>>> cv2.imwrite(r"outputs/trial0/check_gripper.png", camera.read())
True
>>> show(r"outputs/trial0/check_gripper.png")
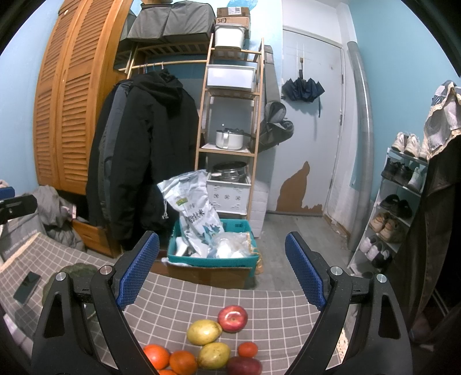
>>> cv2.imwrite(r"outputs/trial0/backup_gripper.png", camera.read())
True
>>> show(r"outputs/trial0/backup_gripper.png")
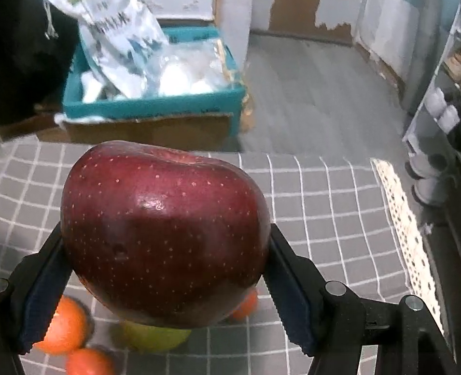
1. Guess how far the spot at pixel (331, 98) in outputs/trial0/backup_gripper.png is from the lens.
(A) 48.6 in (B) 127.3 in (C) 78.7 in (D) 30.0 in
A
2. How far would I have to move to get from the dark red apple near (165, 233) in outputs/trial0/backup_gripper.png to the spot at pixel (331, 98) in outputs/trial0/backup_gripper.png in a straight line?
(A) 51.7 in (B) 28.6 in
A
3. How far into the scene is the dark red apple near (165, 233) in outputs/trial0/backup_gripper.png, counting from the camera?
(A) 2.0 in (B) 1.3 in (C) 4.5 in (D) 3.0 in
D
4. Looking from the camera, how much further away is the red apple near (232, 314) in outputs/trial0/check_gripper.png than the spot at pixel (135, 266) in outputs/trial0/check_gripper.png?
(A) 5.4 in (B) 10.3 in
B
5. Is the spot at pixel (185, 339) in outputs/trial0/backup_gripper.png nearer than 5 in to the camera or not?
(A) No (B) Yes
A
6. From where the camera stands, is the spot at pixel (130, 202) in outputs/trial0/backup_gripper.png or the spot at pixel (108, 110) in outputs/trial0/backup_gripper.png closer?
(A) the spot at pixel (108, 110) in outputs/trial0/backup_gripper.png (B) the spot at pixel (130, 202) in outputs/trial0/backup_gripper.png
B
